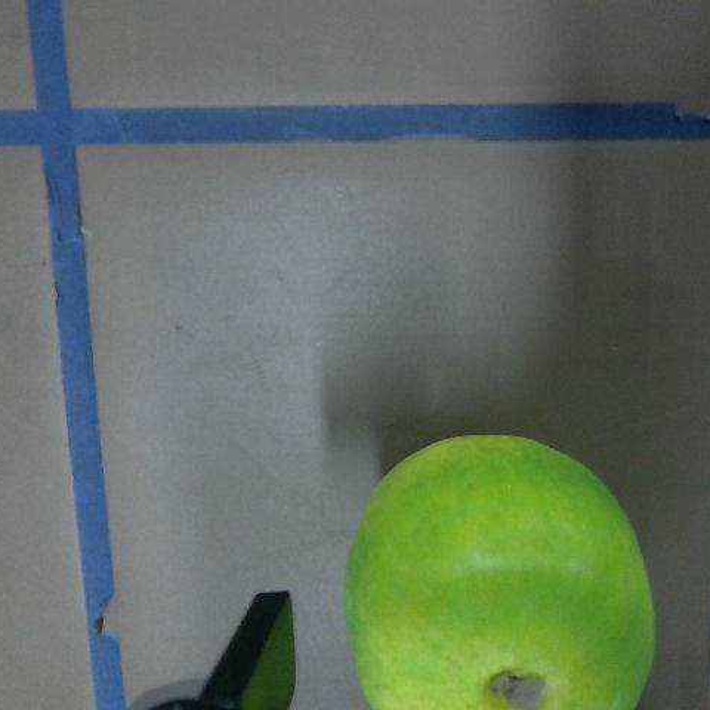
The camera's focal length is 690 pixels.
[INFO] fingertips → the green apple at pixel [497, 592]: 0.015 m
